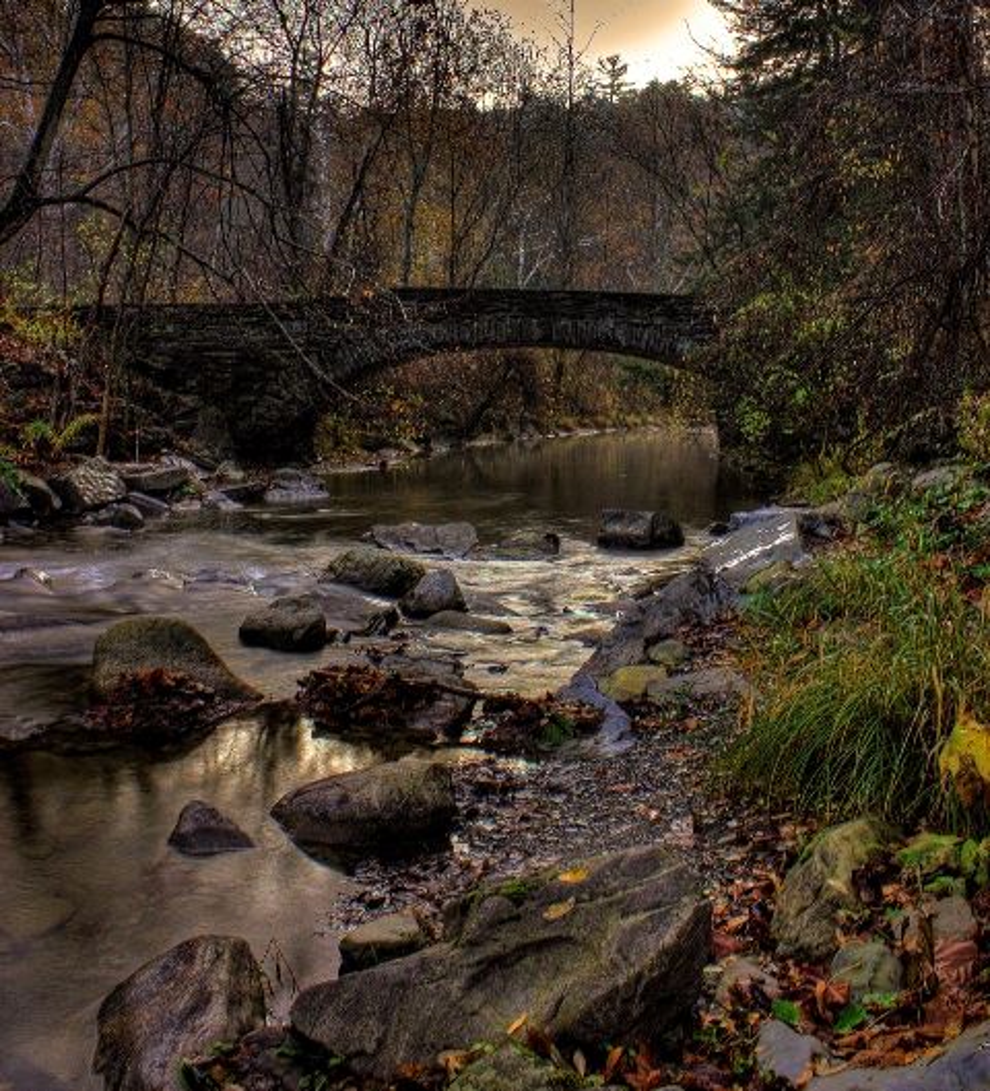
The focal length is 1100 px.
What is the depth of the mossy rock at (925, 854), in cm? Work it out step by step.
Opposite edges: (897, 854), (959, 854)
Actual span ≈ 20.2 cm
Span in the image = 959 - 897 = 62 px
Distance from the camera = focal length * actual span / span in the image = 1100 * 20.2 / 62 = 358.4 cm
